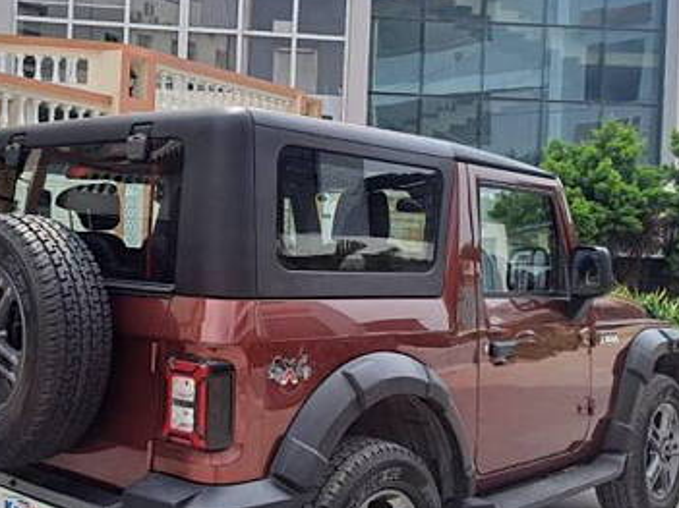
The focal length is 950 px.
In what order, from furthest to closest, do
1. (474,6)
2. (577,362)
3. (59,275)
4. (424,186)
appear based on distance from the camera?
(474,6)
(577,362)
(424,186)
(59,275)

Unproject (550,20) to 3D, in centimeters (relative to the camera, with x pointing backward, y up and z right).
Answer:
(-1839, 450, 404)

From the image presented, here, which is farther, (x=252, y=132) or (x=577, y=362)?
(x=577, y=362)

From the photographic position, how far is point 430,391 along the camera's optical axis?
10.9 ft

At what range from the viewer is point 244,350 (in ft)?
9.19

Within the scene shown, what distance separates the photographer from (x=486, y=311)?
12.5ft

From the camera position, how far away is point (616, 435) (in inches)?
186

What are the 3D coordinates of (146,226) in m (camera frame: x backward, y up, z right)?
(-3.19, 0.09, -0.66)

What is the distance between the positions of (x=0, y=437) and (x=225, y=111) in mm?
1223

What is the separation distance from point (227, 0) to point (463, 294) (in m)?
12.6

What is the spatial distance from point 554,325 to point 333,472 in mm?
1615

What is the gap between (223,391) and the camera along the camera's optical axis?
2.78 m

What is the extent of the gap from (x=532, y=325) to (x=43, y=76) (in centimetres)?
752

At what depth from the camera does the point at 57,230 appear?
295 centimetres

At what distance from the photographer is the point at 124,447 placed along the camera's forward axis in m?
2.97

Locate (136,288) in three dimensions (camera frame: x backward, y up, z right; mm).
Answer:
(-2990, -111, -648)

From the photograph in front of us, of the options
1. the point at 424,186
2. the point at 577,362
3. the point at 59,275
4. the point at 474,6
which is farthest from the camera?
the point at 474,6

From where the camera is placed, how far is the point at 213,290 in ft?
9.26

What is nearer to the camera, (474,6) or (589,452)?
(589,452)

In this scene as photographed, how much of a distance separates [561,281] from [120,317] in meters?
2.25

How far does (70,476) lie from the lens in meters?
3.12

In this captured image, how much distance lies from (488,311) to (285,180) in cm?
118

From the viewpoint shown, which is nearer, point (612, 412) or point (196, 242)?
point (196, 242)
